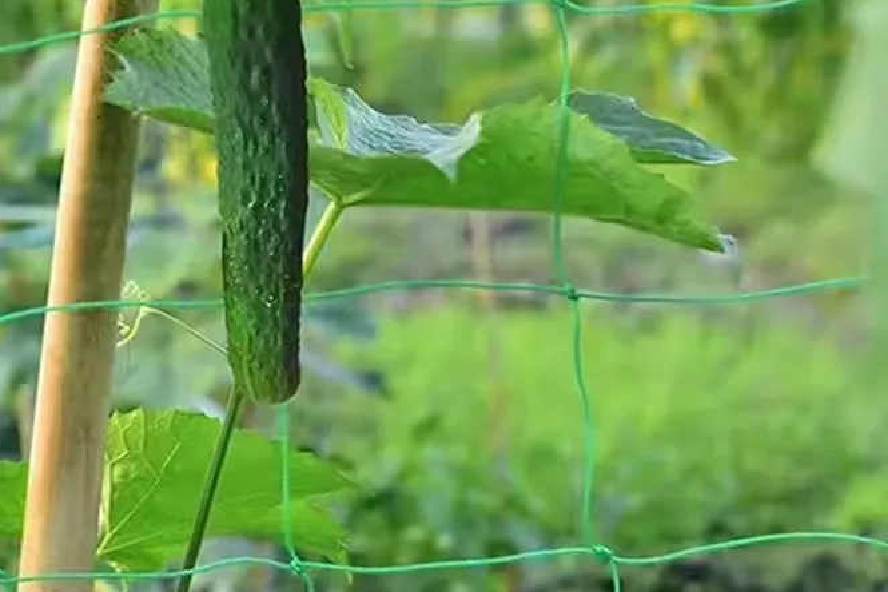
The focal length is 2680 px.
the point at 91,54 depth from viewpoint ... 99.5 cm
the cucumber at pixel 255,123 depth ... 94.0 cm
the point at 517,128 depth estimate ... 95.6 cm
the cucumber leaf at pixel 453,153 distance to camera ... 93.0 cm
